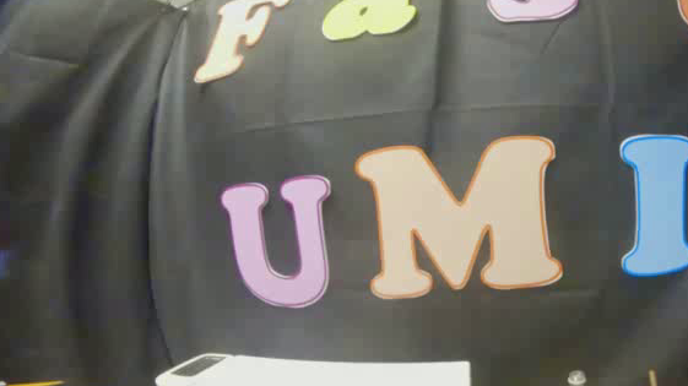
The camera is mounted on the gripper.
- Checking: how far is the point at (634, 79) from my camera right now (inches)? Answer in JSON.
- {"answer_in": 21.9}
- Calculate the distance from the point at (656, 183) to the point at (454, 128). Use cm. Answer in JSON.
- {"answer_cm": 39.4}
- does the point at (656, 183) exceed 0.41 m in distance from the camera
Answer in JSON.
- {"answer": true}
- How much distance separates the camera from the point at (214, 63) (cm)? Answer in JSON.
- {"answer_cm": 94.2}
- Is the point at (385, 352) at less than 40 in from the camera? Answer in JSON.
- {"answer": true}
